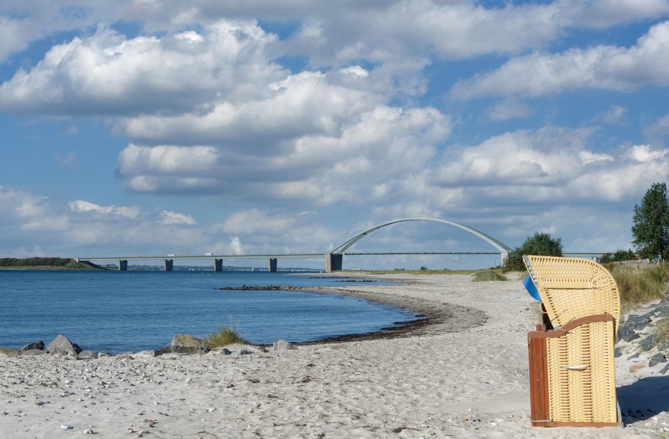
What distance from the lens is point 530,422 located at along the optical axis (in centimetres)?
745

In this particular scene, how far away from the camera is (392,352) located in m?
14.5

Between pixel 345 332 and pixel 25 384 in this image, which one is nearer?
pixel 25 384

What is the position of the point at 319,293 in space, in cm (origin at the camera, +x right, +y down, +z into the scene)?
(-165, 798, 6575)

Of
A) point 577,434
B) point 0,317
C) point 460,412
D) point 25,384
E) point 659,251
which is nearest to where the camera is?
point 577,434

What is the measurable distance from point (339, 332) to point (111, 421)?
17.8m

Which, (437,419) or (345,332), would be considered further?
(345,332)

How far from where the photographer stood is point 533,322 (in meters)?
20.8

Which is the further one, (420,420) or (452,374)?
(452,374)

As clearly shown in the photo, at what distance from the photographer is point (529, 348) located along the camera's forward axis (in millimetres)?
7051

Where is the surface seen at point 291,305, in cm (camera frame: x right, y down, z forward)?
(-314, 635, 4491)

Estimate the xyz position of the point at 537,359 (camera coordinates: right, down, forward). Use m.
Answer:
(2.34, 1.62, 7.06)

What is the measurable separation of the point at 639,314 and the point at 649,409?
8873mm

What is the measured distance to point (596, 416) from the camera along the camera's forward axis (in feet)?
23.1

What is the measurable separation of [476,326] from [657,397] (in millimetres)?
14947

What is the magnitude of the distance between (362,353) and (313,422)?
22.0 ft

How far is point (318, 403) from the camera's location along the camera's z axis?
892 centimetres

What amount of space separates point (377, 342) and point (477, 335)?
312cm

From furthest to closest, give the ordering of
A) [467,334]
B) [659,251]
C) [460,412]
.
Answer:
1. [659,251]
2. [467,334]
3. [460,412]

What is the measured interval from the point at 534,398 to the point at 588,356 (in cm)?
79

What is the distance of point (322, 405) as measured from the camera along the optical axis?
346 inches

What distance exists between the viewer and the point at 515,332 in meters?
18.5

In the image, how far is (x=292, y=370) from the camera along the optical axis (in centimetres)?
1220
